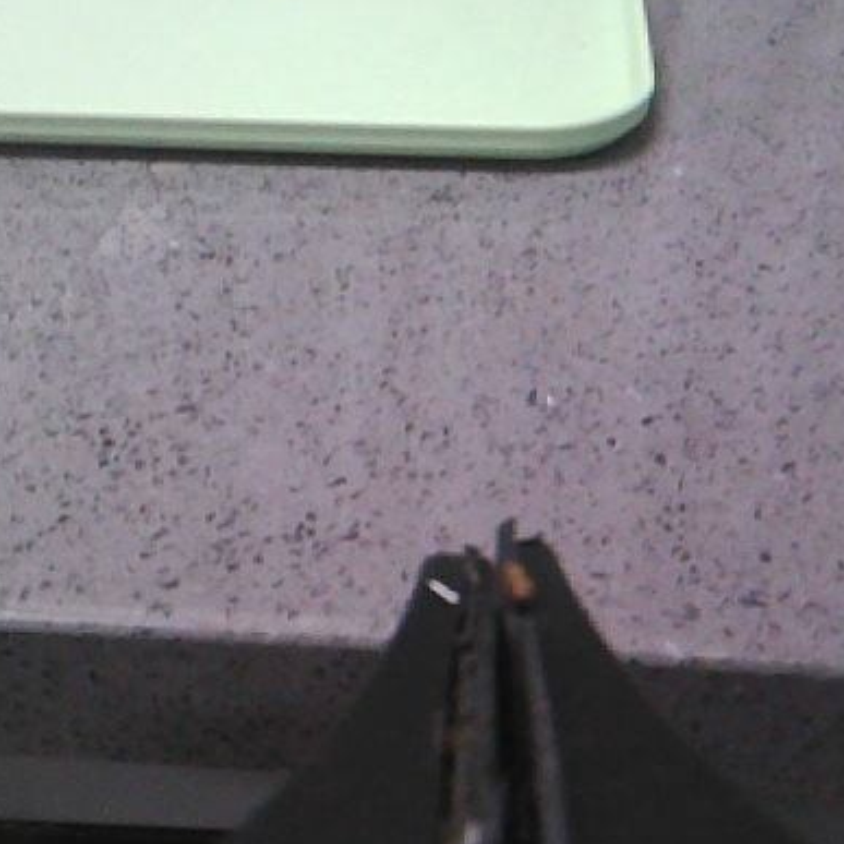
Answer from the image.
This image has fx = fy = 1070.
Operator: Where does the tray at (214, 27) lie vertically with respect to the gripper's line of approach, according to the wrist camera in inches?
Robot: 1.6 inches up
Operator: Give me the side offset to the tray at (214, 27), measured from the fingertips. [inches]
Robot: 3.7 inches to the left
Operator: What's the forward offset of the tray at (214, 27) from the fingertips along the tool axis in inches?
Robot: Roughly 11.5 inches
